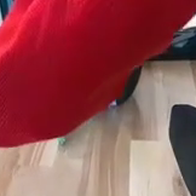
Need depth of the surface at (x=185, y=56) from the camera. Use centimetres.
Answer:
It's roughly 67.5 centimetres from the lens.
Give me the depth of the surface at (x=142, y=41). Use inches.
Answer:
The camera is 5.2 inches from the surface at (x=142, y=41).
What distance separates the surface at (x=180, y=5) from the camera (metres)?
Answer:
Depth: 0.130 metres.
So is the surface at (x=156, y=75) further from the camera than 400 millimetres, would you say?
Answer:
Yep
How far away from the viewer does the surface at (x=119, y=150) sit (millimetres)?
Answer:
Estimated at 498 millimetres.
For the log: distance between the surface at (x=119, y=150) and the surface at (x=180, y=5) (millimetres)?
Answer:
Looks like 379 millimetres.
